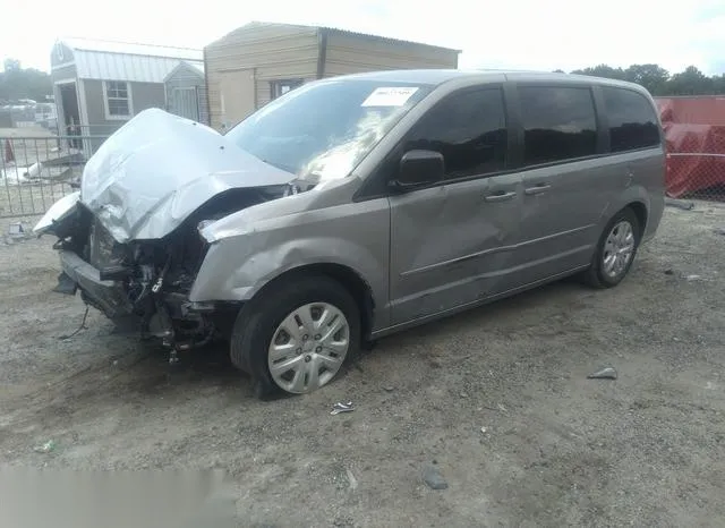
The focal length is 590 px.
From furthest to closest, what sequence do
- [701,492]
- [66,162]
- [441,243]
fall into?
[66,162], [441,243], [701,492]

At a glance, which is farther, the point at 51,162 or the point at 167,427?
the point at 51,162

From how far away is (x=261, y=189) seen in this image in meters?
3.31

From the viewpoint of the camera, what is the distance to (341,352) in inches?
141

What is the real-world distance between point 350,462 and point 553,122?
2.97 meters

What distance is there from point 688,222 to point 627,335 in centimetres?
530

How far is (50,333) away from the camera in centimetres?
442

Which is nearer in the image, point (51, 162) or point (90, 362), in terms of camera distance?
point (90, 362)

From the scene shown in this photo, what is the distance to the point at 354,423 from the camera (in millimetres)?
3240

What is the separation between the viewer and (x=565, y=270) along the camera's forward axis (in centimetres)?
498

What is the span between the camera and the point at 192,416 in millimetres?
3311

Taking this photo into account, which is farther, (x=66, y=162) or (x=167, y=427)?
(x=66, y=162)

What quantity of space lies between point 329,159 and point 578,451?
2.14m

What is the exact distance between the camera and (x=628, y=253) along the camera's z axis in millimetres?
5621

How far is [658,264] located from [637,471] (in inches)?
166

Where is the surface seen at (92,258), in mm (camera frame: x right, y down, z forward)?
(-1709, -32, 3760)

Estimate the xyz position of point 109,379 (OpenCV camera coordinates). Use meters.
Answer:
(-1.59, 0.72, 3.73)

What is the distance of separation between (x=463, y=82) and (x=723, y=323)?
2904 mm

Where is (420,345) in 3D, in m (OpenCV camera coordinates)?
(0.42, 0.58, 4.26)

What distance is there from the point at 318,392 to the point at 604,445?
62.5 inches

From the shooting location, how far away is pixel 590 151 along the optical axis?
4840 mm

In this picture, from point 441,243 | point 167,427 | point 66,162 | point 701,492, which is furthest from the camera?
point 66,162

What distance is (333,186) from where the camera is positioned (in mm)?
3338
